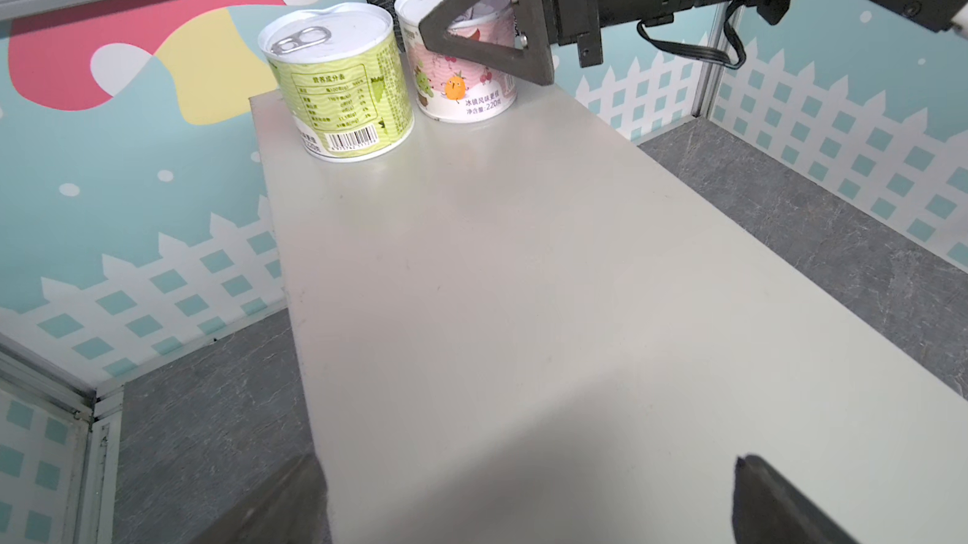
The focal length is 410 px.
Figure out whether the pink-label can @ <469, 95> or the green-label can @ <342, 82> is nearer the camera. Looks like the green-label can.
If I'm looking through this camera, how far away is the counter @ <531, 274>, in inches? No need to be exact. About 8 inches from the camera.
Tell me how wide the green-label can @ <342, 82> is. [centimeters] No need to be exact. It measures about 7 centimeters.
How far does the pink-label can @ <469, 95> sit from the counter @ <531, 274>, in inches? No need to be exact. roughly 5 inches
